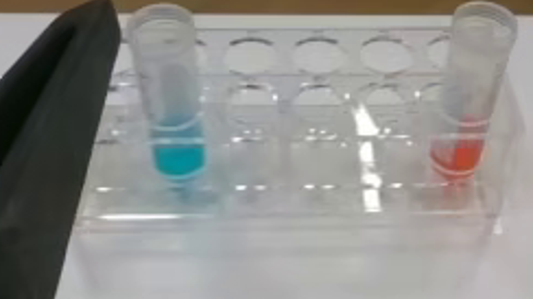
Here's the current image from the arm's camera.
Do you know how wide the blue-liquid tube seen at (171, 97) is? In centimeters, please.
Close to 2.6cm.
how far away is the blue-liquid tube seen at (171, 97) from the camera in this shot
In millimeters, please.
Approximately 332mm.
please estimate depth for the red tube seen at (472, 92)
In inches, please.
It's roughly 13.3in from the lens.
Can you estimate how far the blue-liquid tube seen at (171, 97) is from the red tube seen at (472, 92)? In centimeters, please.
Straight line: 14.3cm.
